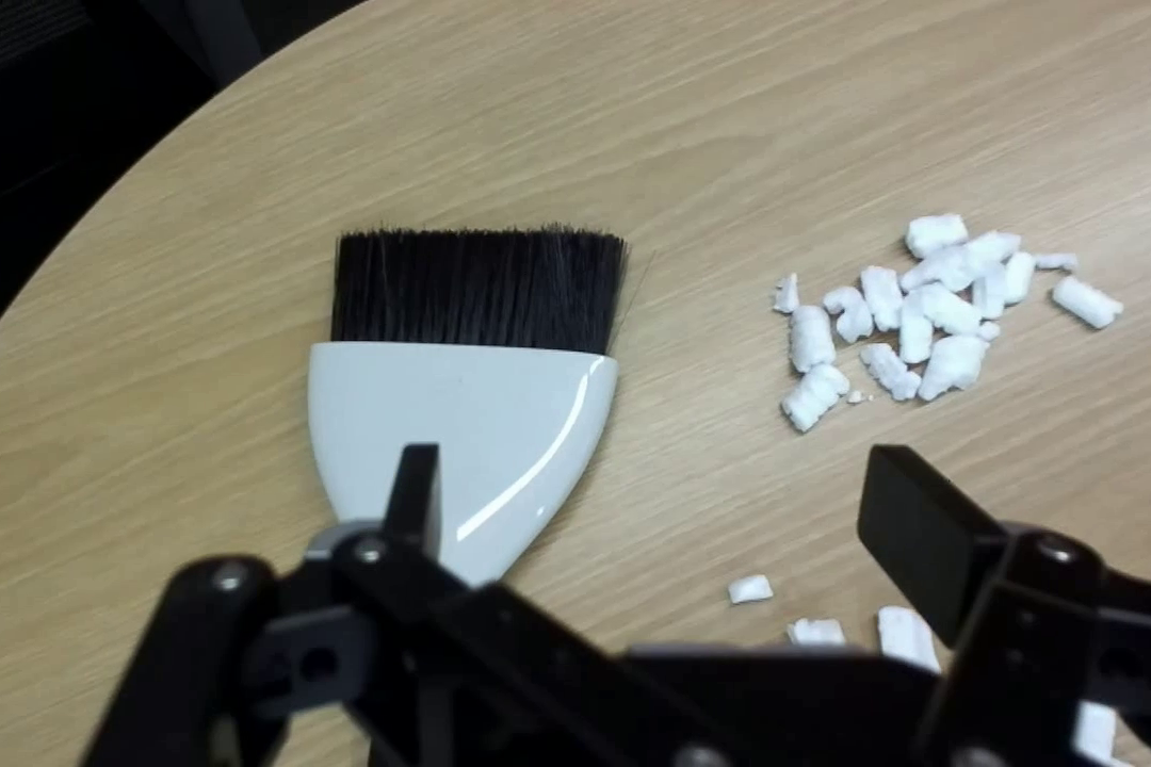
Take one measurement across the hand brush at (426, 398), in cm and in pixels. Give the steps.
True size ~ 13.8 cm
Edge pixels: (308, 389), (607, 412)
Apparent size = sqrt((607 - 308)**2 + (412 - 389)**2) = 300 px
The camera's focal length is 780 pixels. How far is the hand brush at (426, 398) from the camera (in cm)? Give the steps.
Distance from the camera = focal length * true size / apparent size = 780 * 13.8 / 300 = 35.9 cm
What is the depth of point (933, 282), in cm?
34.2
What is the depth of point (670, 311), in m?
0.369
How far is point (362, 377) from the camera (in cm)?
35.5
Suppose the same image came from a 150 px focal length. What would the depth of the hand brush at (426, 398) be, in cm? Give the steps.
Distance from the camera = focal length * true size / apparent size = 150 * 13.8 / 300 = 6.9 cm
